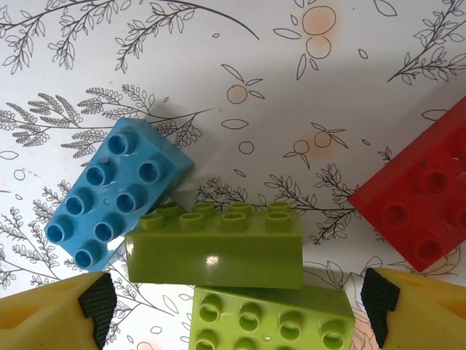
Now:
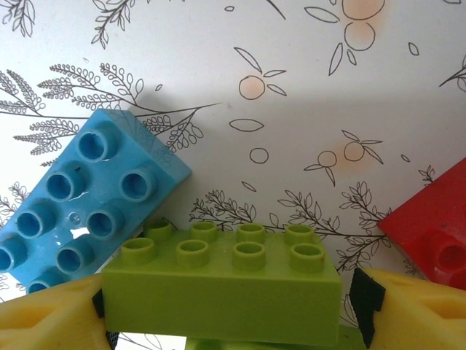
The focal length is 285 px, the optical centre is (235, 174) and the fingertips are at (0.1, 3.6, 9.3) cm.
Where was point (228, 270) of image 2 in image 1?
[218, 232]
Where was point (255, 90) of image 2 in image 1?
[240, 96]
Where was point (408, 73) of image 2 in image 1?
[360, 73]
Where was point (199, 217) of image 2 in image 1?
[202, 200]
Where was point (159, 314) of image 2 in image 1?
[168, 266]
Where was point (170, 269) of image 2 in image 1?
[175, 231]
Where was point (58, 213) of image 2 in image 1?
[95, 197]
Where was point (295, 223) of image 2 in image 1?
[279, 201]
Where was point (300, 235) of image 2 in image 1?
[278, 207]
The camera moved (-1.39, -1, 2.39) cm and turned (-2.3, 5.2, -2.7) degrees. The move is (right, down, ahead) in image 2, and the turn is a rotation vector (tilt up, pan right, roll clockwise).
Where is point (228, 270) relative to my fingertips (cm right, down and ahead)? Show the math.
Same point in image 1: (218, 232)
Lens distortion: small
Corrected for the turn = (218, 232) rotated by (2.3, -5.2, 2.7) degrees = (190, 219)
Parallax in y = 219 − 270 = -51 px
Pixels from centre = 219 − 174 = 45 px
Depth = (focal length × move down − pixels from centre × move ahead) / parallax = (285 × (-1) − 45 × 2.39) / (-51) = (-285 − 107.55) / (-51) = -392.55 / (-51) = 7.7 cm
Right of the camera = (x − centre x) × depth / focal length = (228 − 235) × 7.7 / 285 = -0.2 cm
Down from the camera = (y − centre y) × depth / focal length = (270 − 174) × 7.7 / 285 = 2.6 cm
From the fingertips = (right, down, depth) − fingertips = (-0.2, 2.6, 7.7) − (0.1, 3.6, 9.3) = (-0.3, -1.0, -1.6) cm
Would closing now pinch that exact spot? maybe
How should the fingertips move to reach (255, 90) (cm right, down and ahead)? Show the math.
Same point in image 1: (240, 96)
Lens distortion: small
Corrected for the turn = (240, 96) rotated by (2.3, -5.2, 2.7) degrees = (218, 83)
Parallax in x = 218 − 255 = -37 px
Pixels from centre = 218 − 235 = -17 px
Depth = (focal length × move right − pixels from centre × move ahead) / parallax = (285 × (-1.39) − (-17) × 2.39) / (-37) = (-396.15 − (-40.63)) / (-37) = -355.52 / (-37) = 9.6 cm
Right of the camera = (x − centre x) × depth / focal length = (255 − 235) × 9.6 / 285 = 0.7 cm
Down from the camera = (y − centre y) × depth / focal length = (90 − 174) × 9.6 / 285 = -2.8 cm
From the fingertips = (right, down, depth) − fingertips = (0.7, -2.8, 9.6) − (0.1, 3.6, 9.3) = (0.6, -6.4, 0.3) cm
Would closing now pinch that exact spot? no
